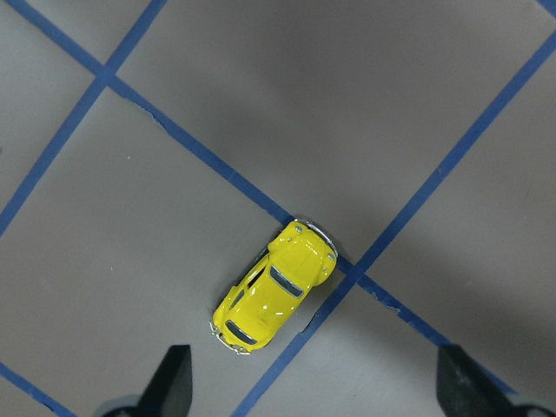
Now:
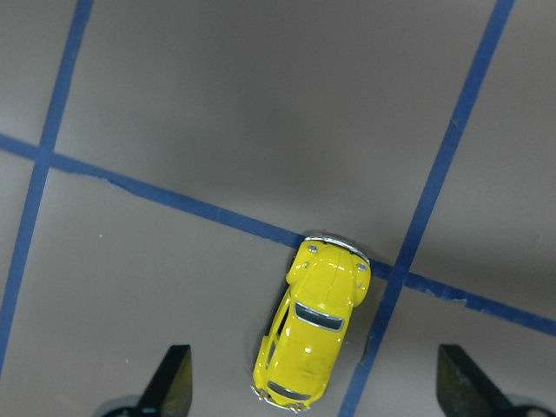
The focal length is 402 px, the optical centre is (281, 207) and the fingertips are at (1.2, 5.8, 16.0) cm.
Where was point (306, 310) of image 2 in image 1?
[277, 274]
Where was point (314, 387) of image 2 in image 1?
[263, 336]
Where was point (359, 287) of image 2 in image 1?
[323, 271]
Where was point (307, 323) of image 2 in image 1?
[276, 283]
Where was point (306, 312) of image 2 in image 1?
[277, 275]
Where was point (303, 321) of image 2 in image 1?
[273, 281]
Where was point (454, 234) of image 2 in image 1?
[410, 255]
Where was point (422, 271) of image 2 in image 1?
[375, 277]
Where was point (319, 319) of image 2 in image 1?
[285, 284]
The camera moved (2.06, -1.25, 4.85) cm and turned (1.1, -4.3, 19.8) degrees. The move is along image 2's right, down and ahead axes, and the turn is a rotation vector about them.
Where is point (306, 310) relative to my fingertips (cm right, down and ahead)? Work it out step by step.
Match in image 1: (277, 274)
Lens distortion: small
Corrected for the turn = (277, 274) rotated by (-1.1, 4.3, -19.8) degrees = (331, 274)
Disparity in y = 274 - 310 = -36 px
Pixels from centre = 274 - 207 = 67 px
Depth = (focal length · move down - pixels from centre · move ahead) / disparity = (402 · (-1.25) - 67 · 4.85) / (-36) = (-502.5 - 324.95) / (-36) = -827.45 / (-36) = 23.0 cm
Right of the camera = (x - centre x) · depth / focal length = (306 - 281) · 23.0 / 402 = 1.4 cm
Down from the camera = (y - centre y) · depth / focal length = (310 - 207) · 23.0 / 402 = 5.9 cm
Offset = (right, down, depth) - fingertips = (1.4, 5.9, 23.0) - (1.2, 5.8, 16.0) = (0.2, 0.1, 7.0) cm
Would the fingertips close on that exact spot? no
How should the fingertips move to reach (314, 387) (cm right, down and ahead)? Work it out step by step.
Match in image 1: (263, 336)
Lens distortion: small
Corrected for the turn = (263, 336) rotated by (-1.1, 4.3, -19.8) degrees = (339, 338)
Disparity in y = 338 - 387 = -49 px
Pixels from centre = 338 - 207 = 131 px
Depth = (focal length · move down - pixels from centre · move ahead) / disparity = (402 · (-1.25) - 131 · 4.85) / (-49) = (-502.5 - 635.35) / (-49) = -1137.85 / (-49) = 23.2 cm
Right of the camera = (x - centre x) · depth / focal length = (314 - 281) · 23.2 / 402 = 1.9 cm
Down from the camera = (y - centre y) · depth / focal length = (387 - 207) · 23.2 / 402 = 10.4 cm
Offset = (right, down, depth) - fingertips = (1.9, 10.4, 23.2) - (1.2, 5.8, 16.0) = (0.7, 4.6, 7.2) cm
Would the fingertips close on that exact spot? no
